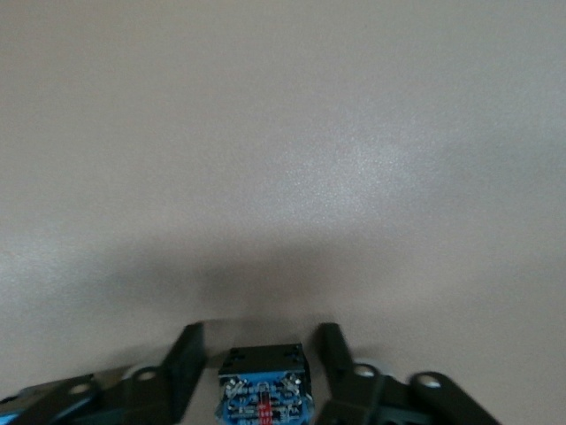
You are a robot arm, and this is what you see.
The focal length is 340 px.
Point (311, 408) and point (87, 371): which is further from the camera? -> point (87, 371)
Point (48, 351) vs point (372, 407): is the first one farther from the camera? (Y/N) -> Y
Estimate depth: point (339, 167). Report lengths in cm. -> 15.5
Find the depth of point (311, 281). Report lengths in cm. -> 15.4
